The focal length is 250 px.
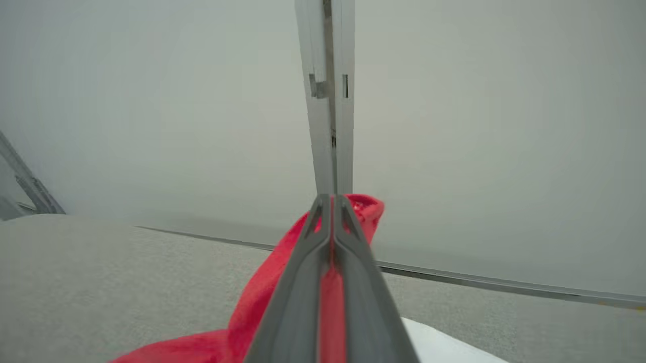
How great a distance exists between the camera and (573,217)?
0.408 meters

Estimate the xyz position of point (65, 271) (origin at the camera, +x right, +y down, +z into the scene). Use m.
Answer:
(-0.322, 0.114, 0.297)

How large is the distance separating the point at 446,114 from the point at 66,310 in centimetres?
53.3

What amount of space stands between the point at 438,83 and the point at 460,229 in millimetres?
280

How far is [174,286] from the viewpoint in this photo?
0.272 m

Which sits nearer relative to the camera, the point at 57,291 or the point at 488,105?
the point at 57,291

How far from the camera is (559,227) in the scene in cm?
42.3

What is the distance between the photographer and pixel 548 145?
363 mm

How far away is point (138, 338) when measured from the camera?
0.718 ft

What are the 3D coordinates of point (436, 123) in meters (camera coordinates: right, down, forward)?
(0.179, -0.091, 0.390)

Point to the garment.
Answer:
[255,302]

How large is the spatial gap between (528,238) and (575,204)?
94mm

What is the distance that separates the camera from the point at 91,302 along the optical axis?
0.254 m

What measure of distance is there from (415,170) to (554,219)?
0.254 metres

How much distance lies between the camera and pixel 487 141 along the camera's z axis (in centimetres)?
38.1

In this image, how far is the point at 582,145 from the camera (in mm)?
351

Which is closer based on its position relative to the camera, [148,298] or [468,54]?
[148,298]

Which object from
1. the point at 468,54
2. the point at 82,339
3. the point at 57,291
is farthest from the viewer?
the point at 468,54
